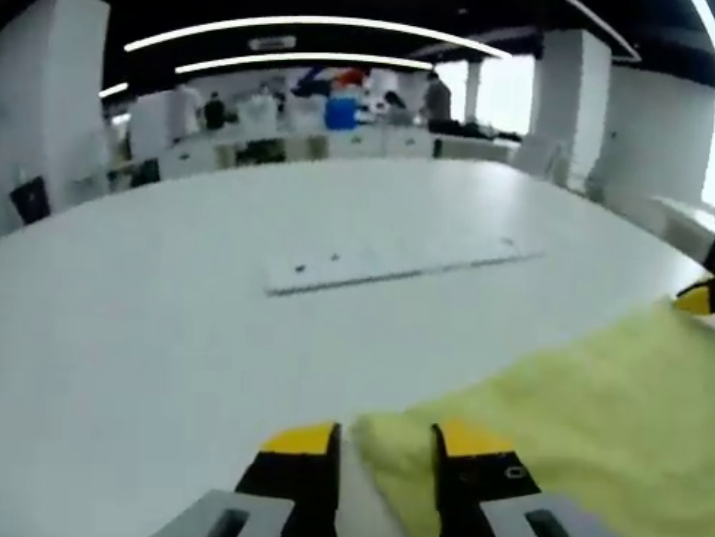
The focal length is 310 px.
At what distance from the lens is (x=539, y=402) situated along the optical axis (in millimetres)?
130

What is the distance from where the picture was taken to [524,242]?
1.061 feet

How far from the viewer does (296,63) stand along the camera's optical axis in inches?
210.86

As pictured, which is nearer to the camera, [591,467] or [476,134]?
[591,467]

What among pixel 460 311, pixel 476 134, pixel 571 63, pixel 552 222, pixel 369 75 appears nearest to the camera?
pixel 460 311

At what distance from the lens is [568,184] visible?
2.924 m

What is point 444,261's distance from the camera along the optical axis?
0.272m

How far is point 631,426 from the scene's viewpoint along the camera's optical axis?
0.332ft

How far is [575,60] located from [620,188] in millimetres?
2012

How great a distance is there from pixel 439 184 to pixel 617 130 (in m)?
4.900

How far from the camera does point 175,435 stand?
116mm

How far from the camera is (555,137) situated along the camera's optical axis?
3.308 metres

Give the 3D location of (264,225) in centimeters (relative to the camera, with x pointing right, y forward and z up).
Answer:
(-10.9, 35.1, 5.1)

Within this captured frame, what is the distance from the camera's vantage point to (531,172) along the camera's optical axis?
208.3cm

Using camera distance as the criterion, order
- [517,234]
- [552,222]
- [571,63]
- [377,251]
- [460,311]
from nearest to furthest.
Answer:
[460,311], [377,251], [517,234], [552,222], [571,63]

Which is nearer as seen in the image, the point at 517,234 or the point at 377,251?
the point at 377,251

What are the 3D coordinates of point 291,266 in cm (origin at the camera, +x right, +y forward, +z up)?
(-5.7, 26.2, 0.2)

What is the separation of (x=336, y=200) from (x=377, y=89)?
21.140 feet

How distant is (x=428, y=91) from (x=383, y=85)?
80.33 inches

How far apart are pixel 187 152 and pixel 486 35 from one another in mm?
5251

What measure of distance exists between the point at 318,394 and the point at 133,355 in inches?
5.18

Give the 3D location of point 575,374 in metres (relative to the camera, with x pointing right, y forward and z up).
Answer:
(0.130, 0.144, -0.061)

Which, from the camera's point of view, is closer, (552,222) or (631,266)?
(631,266)
